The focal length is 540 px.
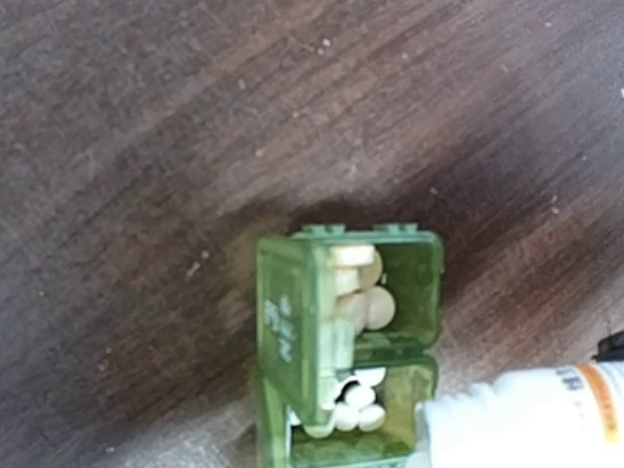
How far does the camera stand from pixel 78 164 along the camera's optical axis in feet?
0.402

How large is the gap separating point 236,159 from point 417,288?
2.17 inches

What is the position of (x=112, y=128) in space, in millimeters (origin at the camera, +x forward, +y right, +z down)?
(124, -49, -27)

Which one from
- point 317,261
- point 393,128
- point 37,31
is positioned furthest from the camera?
point 393,128

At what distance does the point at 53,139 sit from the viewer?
0.120 m

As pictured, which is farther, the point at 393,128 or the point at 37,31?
the point at 393,128

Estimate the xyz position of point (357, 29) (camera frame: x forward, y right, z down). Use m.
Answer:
(0.140, 0.013, -0.056)

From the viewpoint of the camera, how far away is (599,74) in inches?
6.46

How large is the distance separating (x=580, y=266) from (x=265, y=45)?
0.120m

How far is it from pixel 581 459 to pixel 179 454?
0.328ft

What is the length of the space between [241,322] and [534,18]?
132 mm

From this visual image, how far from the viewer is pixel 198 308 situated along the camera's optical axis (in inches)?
5.17

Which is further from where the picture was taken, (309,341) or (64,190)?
(64,190)

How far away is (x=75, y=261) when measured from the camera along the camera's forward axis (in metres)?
0.123

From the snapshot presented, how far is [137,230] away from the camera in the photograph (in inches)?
4.99

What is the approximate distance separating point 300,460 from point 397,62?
4.24 inches

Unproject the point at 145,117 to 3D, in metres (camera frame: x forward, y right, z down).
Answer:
(0.126, -0.041, -0.029)

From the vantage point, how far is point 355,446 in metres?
0.128

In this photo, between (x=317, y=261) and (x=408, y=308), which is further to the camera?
(x=408, y=308)

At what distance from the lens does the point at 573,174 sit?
16.1cm

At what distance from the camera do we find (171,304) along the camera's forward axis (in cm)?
13.0

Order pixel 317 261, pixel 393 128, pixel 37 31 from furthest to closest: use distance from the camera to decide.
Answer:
pixel 393 128, pixel 37 31, pixel 317 261

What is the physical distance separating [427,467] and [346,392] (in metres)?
0.054
